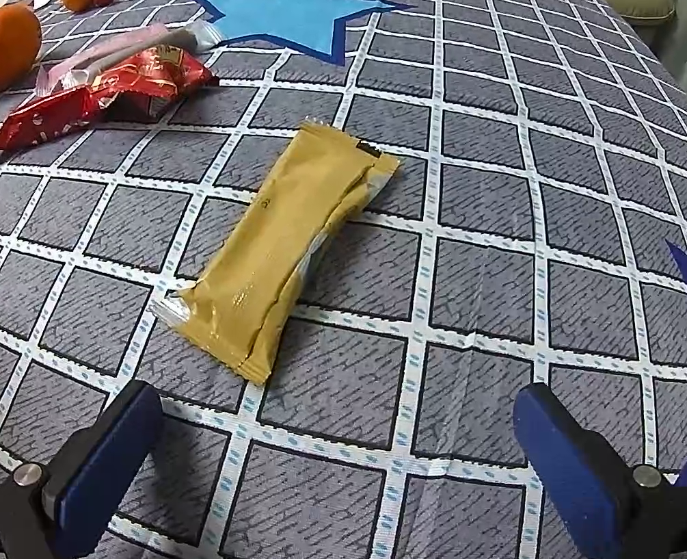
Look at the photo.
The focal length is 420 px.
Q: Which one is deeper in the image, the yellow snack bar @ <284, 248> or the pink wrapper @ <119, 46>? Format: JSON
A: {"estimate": "pink wrapper"}
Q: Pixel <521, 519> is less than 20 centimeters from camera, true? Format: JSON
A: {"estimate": true}
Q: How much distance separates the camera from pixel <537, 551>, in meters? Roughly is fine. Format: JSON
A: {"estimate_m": 0.09}
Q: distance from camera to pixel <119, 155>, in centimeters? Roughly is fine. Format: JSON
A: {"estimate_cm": 16}
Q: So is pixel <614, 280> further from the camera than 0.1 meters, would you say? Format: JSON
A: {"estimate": true}
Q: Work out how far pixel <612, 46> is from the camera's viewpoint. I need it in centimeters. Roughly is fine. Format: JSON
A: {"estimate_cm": 25}
